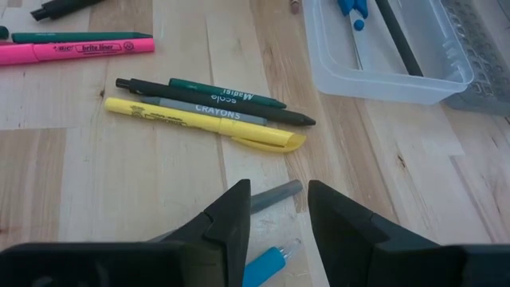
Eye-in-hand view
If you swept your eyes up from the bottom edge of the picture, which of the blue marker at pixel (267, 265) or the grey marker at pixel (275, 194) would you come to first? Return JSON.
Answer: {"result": "the blue marker"}
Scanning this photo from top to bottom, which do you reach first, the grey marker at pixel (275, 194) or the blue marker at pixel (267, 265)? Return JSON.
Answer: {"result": "the grey marker"}
